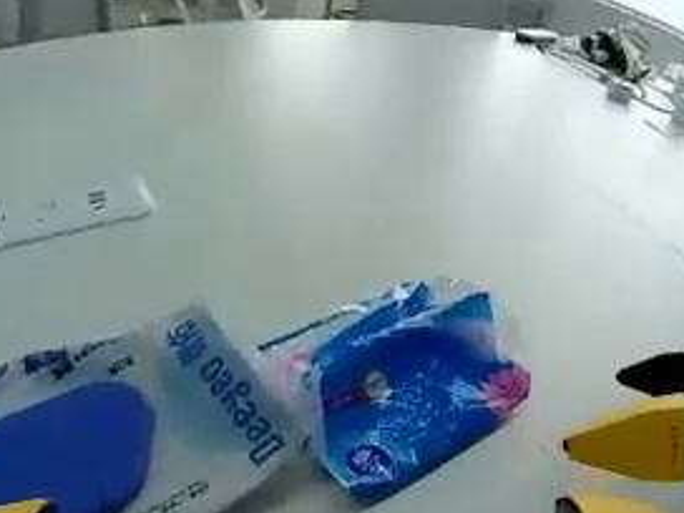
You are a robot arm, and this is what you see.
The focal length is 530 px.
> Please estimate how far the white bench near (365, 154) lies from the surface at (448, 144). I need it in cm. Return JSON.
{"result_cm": 10.8}
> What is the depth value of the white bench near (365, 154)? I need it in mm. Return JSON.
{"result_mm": 510}
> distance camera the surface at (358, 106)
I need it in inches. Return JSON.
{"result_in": 24.1}
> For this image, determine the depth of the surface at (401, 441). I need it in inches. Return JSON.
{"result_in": 9.5}
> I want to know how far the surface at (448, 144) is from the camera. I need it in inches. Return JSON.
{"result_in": 22.1}
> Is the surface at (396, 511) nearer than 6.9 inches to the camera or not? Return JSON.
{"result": false}
